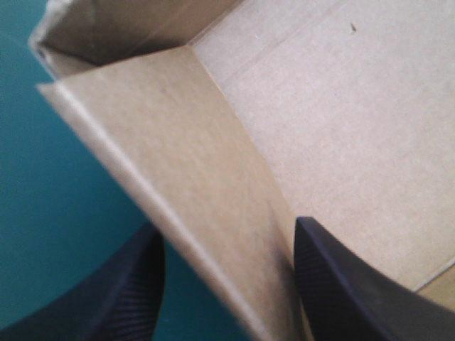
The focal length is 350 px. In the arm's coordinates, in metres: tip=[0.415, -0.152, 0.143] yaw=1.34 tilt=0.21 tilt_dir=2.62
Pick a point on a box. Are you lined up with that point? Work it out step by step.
Box: pixel (240, 117)
Going straight down, the gripper lands at: (229, 245)
Offset right in the image ≈ 0.010 m
Offset up in the image ≈ 0.039 m
Image right, in the arm's axes = (cos(yaw), sin(yaw)) = (cos(1.34), sin(1.34)) = (0.229, 0.973)
Image up, in the arm's axes = (-sin(yaw), cos(yaw)) = (-0.973, 0.229)
Move = offset right × image right + offset up × image up = 0.010 × (0.229, 0.973) + 0.039 × (-0.973, 0.229) = (-0.036, 0.019) m
New position = tip + move = (0.415, -0.152) + (-0.036, 0.019) = (0.379, -0.133) m
Distance to move = √((-0.036)² + 0.019²) = 0.041 m
Lined up (within 0.02 m)? 0.041 ≥ 0.02, so no
